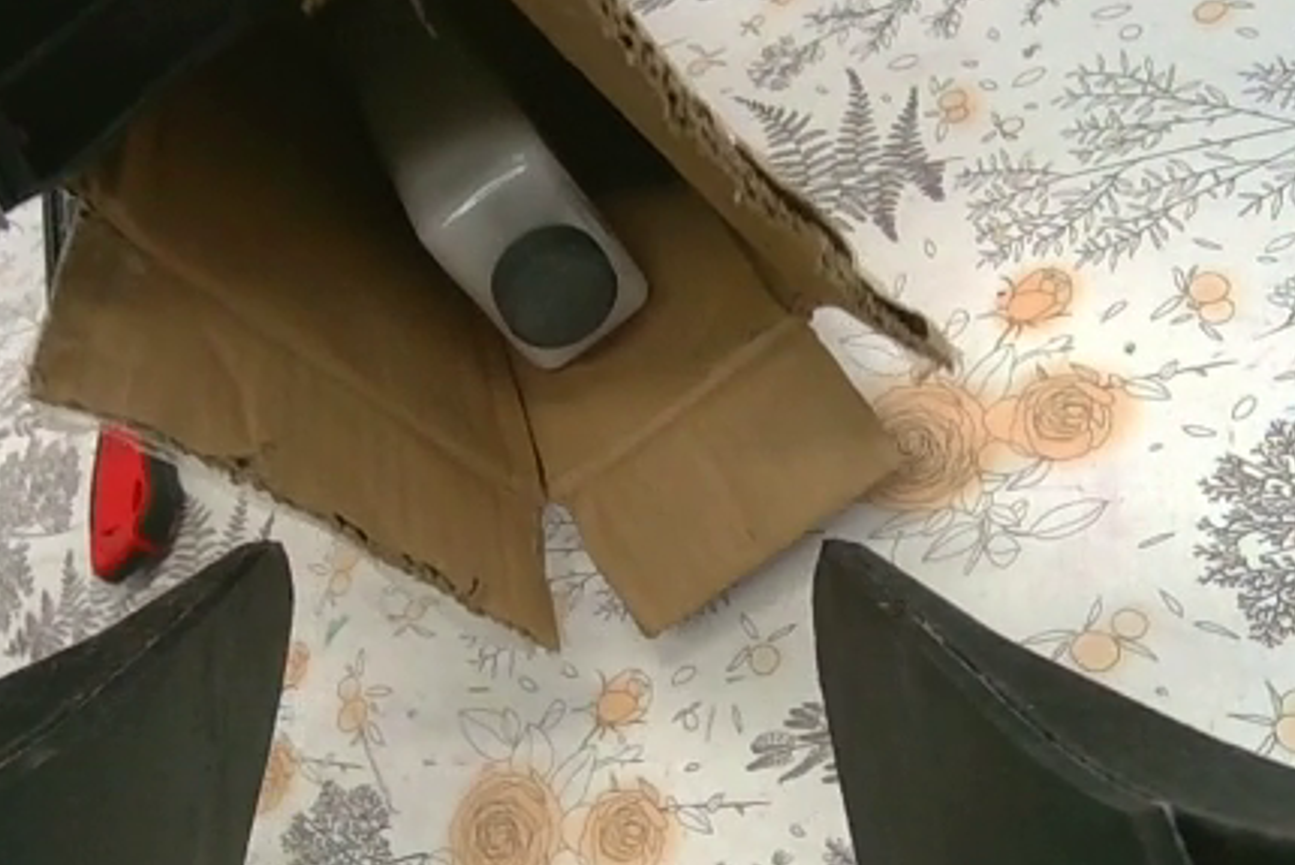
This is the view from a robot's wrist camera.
In the camera image, which way should you not move to go from the red-handled cutter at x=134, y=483 toward the white bottle at x=504, y=218, right or left? Answer in JSON.

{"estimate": "left"}

With pixel rows counted downward from the top edge, which has the smaller row number, the white bottle at x=504, y=218 or the red-handled cutter? Answer in JSON.

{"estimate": "the white bottle"}

Should a rope on the red-handled cutter be pulled leftwards to centre it in the frame? Answer in JSON.

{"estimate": "no"}

